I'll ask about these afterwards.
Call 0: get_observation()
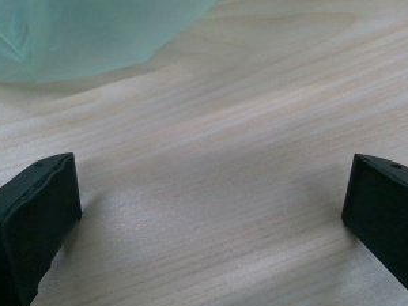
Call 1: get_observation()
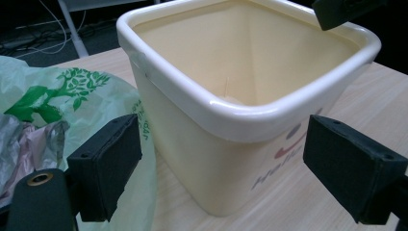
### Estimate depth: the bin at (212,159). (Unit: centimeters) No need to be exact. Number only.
14

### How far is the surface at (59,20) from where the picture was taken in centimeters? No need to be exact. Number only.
179

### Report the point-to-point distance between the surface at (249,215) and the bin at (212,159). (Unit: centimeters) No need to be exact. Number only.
10

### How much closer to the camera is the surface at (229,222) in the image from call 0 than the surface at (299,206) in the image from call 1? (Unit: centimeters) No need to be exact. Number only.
11

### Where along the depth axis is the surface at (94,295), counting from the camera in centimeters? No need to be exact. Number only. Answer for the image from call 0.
9

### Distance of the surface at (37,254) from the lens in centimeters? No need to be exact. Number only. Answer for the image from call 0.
7

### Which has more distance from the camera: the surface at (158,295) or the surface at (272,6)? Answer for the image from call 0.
surface at (272,6)

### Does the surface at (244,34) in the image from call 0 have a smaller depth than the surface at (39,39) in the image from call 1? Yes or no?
yes

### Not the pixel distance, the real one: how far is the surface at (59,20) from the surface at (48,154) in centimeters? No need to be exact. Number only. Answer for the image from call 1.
214

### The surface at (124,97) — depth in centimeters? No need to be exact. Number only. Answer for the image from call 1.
21

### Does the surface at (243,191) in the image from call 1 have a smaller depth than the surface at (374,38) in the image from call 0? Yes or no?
no

